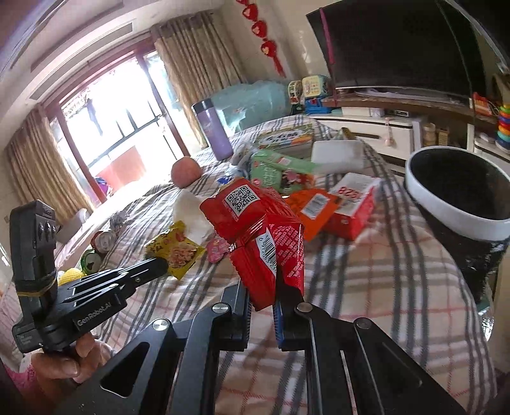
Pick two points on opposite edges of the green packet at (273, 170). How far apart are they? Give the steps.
True span ≈ 8.4 cm
Edges: (251, 164), (314, 183)
Apparent span = √((314 − 251)² + (183 − 164)²) = 66 px
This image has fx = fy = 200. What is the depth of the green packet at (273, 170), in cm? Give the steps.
Distance = focal length × true span ÷ apparent span = 200 × 8.4 ÷ 66 = 25.5 cm
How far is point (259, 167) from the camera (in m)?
0.25
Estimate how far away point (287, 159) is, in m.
0.25
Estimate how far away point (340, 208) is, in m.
0.18
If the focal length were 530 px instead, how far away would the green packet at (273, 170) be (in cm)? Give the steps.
Distance = focal length × true span ÷ apparent span = 530 × 8.4 ÷ 66 = 67.5 cm
